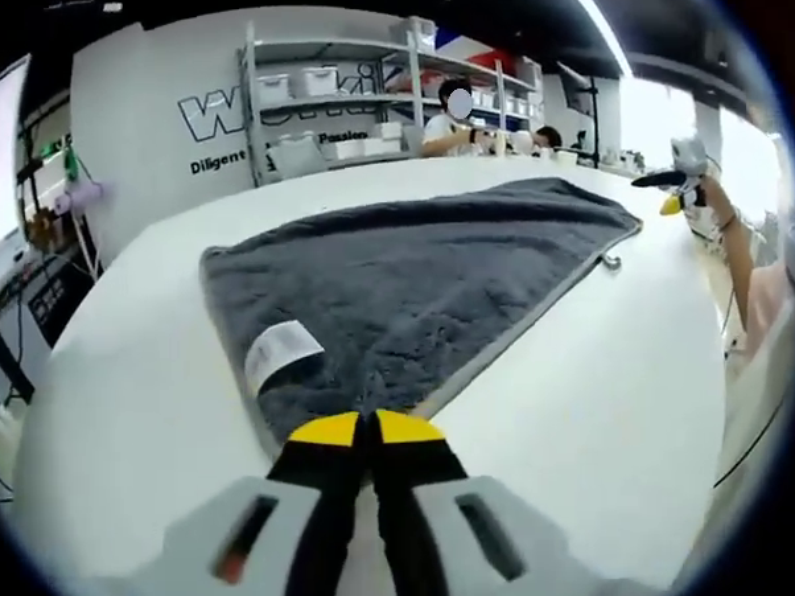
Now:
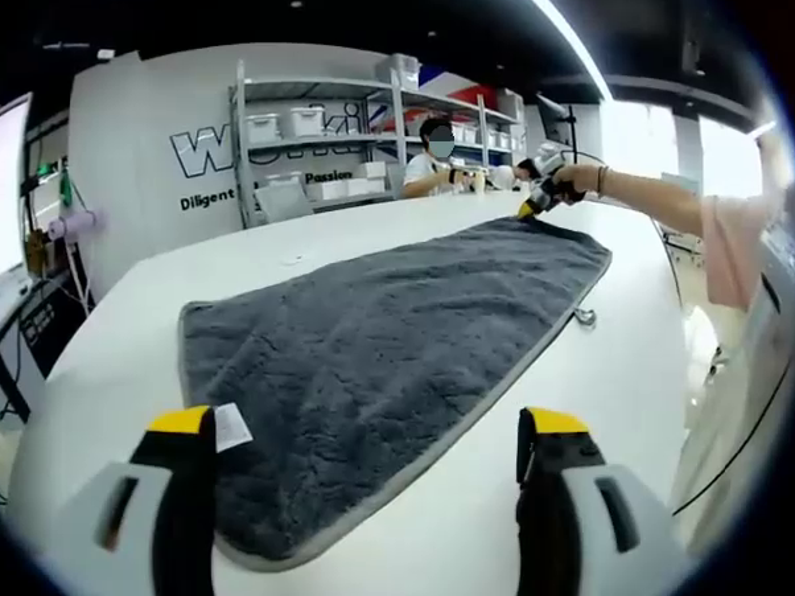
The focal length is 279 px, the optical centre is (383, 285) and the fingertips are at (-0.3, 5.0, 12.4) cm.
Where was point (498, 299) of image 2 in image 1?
[532, 237]
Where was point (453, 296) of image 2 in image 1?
[490, 233]
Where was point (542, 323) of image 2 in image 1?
[574, 258]
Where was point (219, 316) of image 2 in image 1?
[244, 254]
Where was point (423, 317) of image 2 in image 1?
[463, 248]
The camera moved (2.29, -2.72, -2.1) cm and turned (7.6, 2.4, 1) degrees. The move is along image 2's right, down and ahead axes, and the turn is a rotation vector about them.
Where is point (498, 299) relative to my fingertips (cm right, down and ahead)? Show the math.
Match in image 1: (532, 237)
Lens distortion: too large to triangulate
Depth by eye ≈ 29.2 cm
Right of the camera ≈ 12.9 cm
Down from the camera ≈ 1.5 cm
Offset = (right, down, depth) - fingertips = (12.9, 1.5, 29.2) - (-0.3, 5.0, 12.4) = (13.2, -3.5, 16.8) cm
Between the fingers? no
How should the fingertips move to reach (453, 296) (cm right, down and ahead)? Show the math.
Match in image 1: (490, 233)
Lens distortion: too large to triangulate
Depth by eye ≈ 30.4 cm
Right of the camera ≈ 7.9 cm
Down from the camera ≈ 1.2 cm
Offset = (right, down, depth) - fingertips = (7.9, 1.2, 30.4) - (-0.3, 5.0, 12.4) = (8.2, -3.8, 18.0) cm
Between the fingers? no
